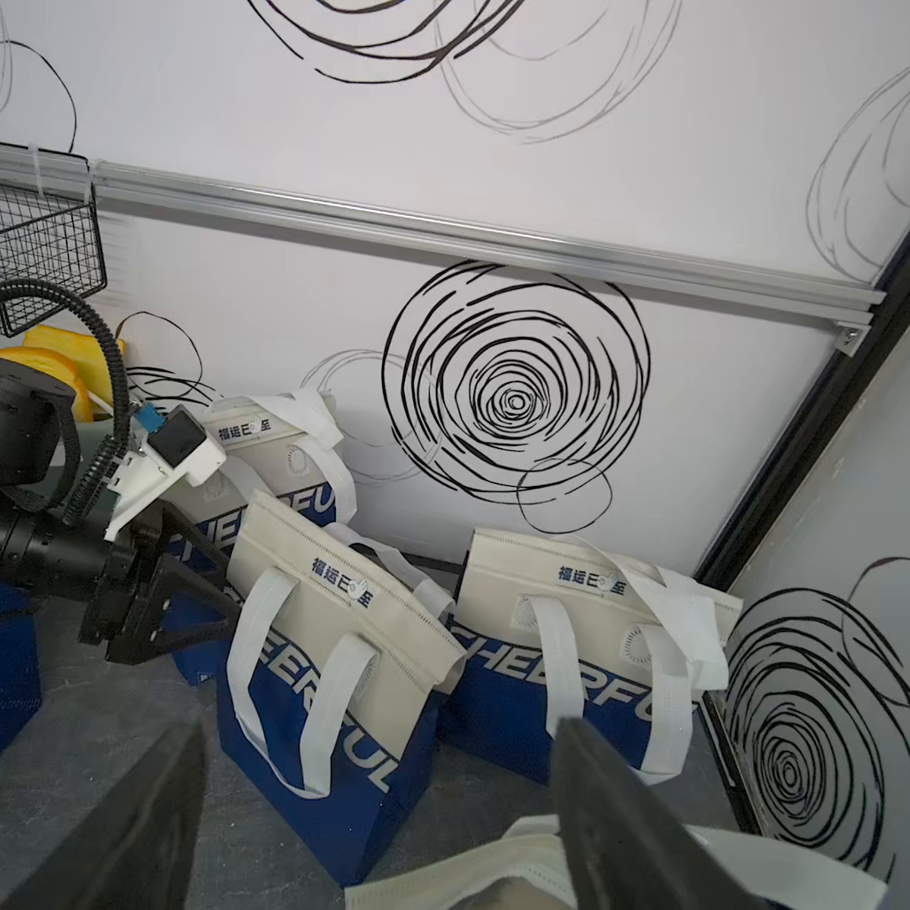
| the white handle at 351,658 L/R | left |
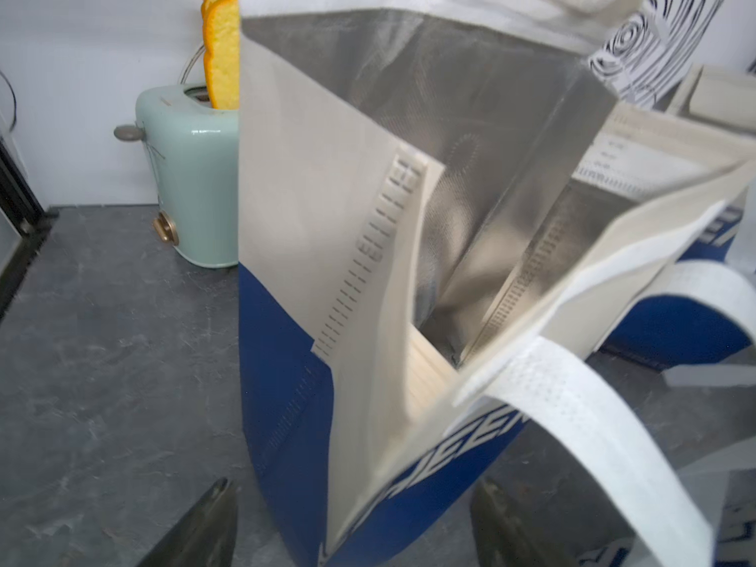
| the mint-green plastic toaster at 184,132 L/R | left |
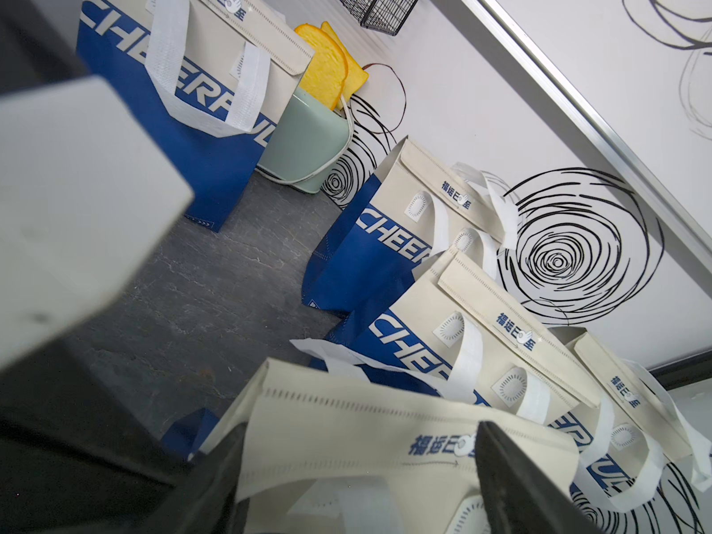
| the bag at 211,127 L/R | left |
